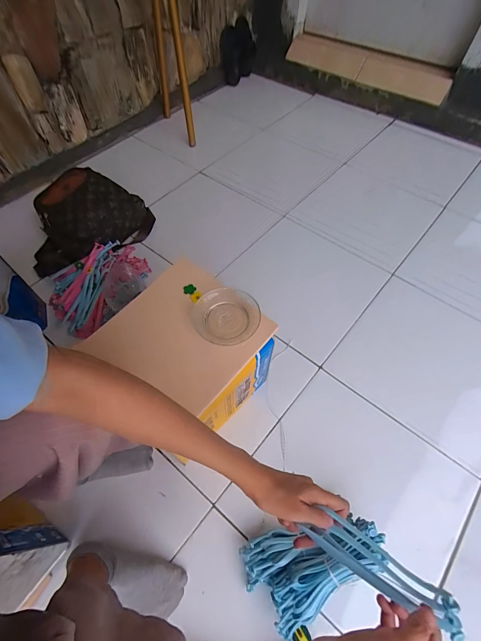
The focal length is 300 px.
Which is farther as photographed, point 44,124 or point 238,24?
point 238,24

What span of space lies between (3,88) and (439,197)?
138.6 centimetres

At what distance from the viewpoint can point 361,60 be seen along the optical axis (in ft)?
4.251

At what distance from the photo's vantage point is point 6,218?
100.6 centimetres

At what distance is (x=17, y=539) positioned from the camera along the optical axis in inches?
16.14

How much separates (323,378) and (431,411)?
263 mm

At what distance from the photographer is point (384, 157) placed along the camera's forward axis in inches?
46.88

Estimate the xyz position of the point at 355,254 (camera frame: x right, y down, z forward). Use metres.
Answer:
(0.328, -0.184, 0.888)

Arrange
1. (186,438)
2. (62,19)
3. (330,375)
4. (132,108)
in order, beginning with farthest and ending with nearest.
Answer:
(132,108) → (62,19) → (330,375) → (186,438)

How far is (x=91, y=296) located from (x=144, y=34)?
90.5 centimetres

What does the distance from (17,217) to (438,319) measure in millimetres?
1347

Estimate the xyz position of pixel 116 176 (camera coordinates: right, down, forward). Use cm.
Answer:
(-48.3, -55.3, 119.6)

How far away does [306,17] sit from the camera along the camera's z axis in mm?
1289

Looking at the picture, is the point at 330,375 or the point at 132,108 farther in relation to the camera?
the point at 132,108

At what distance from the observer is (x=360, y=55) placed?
129.6 cm

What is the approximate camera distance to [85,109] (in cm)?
107.4

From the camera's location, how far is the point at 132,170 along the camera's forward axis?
1.217 metres

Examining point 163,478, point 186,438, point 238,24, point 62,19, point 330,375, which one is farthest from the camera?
point 238,24

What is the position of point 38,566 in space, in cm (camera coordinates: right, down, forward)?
(-33.2, 40.5, 45.7)

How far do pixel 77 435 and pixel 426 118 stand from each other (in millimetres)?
1588

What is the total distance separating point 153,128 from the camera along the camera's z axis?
1224 mm

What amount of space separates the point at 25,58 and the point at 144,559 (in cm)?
129.1
